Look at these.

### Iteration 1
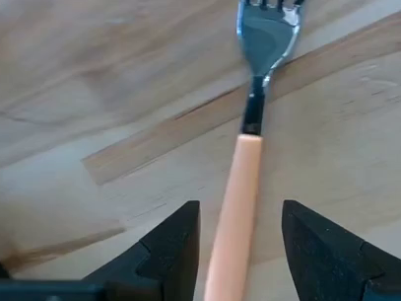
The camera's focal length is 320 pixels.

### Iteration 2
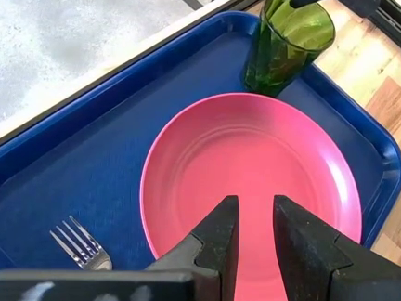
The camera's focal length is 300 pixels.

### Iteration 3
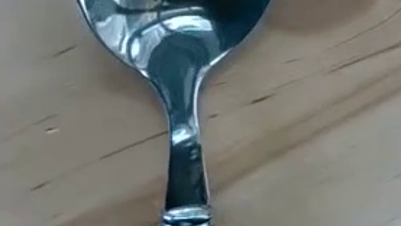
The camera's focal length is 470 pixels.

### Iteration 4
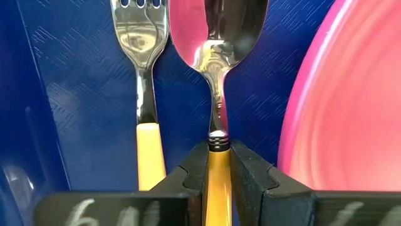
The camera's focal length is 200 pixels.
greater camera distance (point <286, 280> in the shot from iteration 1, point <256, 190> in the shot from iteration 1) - Point <286, 280> in the shot from iteration 1
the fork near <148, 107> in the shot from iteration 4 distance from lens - 9.5 centimeters
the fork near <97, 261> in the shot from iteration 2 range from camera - 29.3 centimeters
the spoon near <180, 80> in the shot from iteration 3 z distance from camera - 9.9 centimeters
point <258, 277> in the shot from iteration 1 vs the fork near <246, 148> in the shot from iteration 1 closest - The fork near <246, 148> in the shot from iteration 1
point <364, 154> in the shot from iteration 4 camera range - 11.3 centimeters
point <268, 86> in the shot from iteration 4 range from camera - 10.2 centimeters
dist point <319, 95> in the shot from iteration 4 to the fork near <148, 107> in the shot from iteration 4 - 8.3 centimeters
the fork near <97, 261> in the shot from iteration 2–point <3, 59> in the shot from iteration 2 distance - 132.2 centimeters
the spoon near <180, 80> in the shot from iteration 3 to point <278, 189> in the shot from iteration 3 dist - 3.7 centimeters
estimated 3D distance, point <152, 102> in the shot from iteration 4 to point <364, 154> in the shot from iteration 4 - 11.9 centimeters
